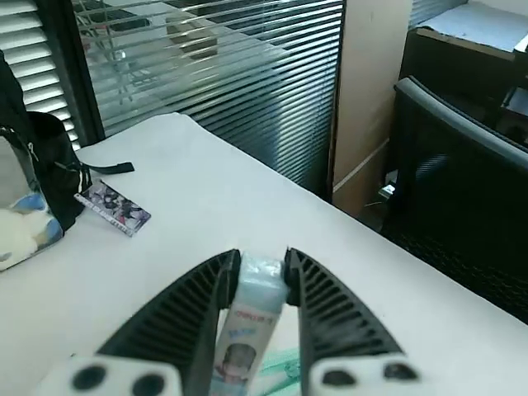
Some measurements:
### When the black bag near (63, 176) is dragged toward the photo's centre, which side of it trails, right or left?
left

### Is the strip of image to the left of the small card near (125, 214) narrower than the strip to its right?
yes

